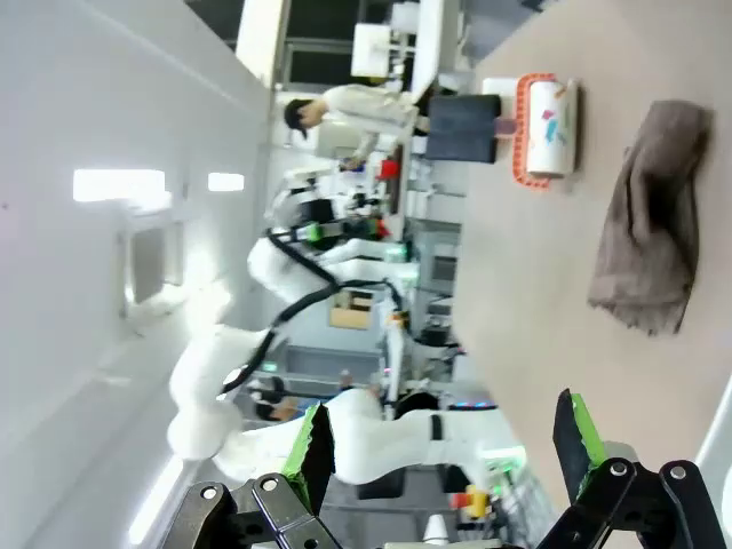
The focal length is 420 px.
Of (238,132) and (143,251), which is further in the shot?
(238,132)

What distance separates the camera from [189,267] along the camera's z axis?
359.4cm

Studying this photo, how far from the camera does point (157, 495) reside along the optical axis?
109.54 inches

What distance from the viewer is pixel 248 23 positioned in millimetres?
4768

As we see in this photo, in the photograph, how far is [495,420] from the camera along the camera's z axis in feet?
2.540

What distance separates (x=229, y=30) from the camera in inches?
186.31

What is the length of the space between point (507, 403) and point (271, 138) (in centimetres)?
567.0

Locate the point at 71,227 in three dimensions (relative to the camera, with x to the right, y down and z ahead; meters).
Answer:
(-1.590, -0.331, 1.903)

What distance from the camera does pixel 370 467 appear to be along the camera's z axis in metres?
0.681

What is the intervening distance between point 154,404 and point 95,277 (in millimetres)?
1234

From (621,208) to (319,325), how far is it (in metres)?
5.370

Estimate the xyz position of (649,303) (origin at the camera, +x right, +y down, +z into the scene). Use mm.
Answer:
(205, 12, 247)

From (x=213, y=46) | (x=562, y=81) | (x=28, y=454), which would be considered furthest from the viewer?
(x=213, y=46)

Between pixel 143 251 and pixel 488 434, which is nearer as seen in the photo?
pixel 488 434

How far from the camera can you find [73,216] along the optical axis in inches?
75.56

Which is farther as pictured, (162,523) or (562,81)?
(162,523)

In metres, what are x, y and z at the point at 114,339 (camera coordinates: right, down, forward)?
(-1.607, 0.340, 2.402)

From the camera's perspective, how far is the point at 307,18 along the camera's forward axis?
197.46 inches

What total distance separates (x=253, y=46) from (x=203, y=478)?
528.4 centimetres

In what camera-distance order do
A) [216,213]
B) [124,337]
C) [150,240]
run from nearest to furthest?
[124,337] → [150,240] → [216,213]

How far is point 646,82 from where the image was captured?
26.5 centimetres

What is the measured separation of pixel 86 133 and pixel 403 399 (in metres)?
2.416

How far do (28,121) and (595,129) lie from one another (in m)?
2.190
